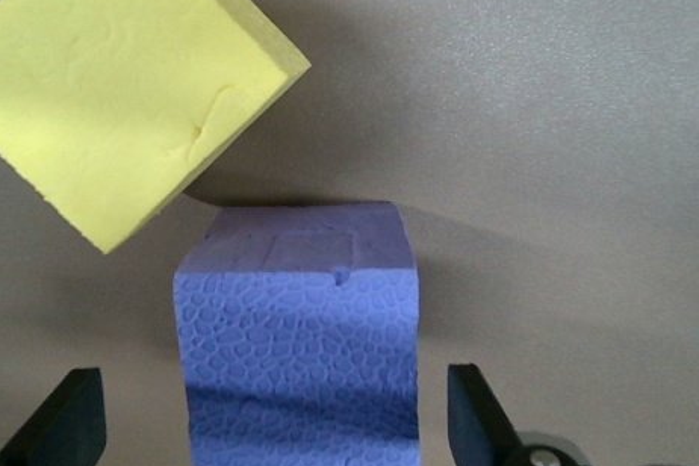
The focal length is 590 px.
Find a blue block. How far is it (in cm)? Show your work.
Pixel: (297, 300)
Opposite edges: (181, 348), (415, 346)
Apparent size = √((415 - 181)² + (348 - 346)²) = 234 px
Real size ≈ 5.6 cm
Distance = focal length · real size / apparent size = 590 · 5.6 / 234 = 14.1 cm
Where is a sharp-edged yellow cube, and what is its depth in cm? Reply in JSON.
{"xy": [121, 62], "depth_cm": 13.0}
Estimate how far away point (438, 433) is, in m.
0.21
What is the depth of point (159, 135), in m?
0.13
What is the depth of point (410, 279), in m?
0.13
